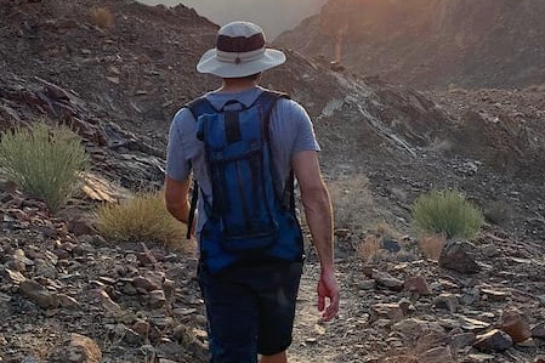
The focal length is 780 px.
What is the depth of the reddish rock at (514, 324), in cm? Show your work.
Endpoints: (502, 314), (528, 338)
Actual size ≈ 24.4 cm
Size in the image = sqrt((528 - 502)^2 + (338 - 314)^2) = 35 px
Distance = focal length * actual size / size in the image = 780 * 24.4 / 35 = 543.8 cm
